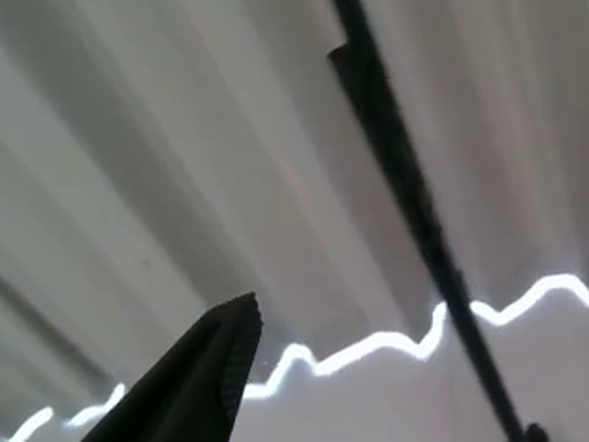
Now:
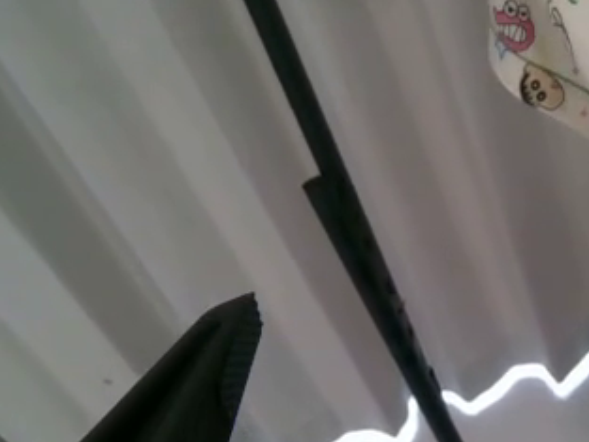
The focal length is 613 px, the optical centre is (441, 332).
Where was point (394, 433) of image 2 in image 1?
[417, 340]
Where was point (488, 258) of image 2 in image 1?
[524, 162]
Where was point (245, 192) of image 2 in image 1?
[270, 81]
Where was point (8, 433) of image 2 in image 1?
[39, 324]
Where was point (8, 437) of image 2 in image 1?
[40, 328]
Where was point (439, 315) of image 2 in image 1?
[469, 221]
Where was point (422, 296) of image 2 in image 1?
[453, 200]
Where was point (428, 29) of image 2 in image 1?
out of view
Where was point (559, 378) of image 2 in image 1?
out of view
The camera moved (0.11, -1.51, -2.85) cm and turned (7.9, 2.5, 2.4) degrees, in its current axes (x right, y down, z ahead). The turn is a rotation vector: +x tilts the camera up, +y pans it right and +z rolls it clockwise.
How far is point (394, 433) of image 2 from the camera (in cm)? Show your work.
In image 1: (417, 340)
Lens distortion: small
Without the rotation = (417, 340) rotated by (-7.9, -2.5, -2.4) degrees = (392, 427)
Shift in y = 427 − 433 = -6 px, too small to triangulate
Depth ≈ 122.0 cm
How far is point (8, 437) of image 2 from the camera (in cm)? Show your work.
In image 1: (40, 328)
Lens distortion: small
Without the rotation = (40, 328) rotated by (-7.9, -2.5, -2.4) degrees = (-2, 432)
Shift in x = -2 − 8 = -10 px
Pixels from centre = -2 − 441 = -443 px
Depth = (focal length × move right − pixels from centre × move ahead) ÷ shift = (613 × 0.11 − (-443) × (-2.85)) ÷ (-10) = (67.43 − 1262.55) ÷ (-10) = -1195.12 ÷ (-10) = 119.5 cm
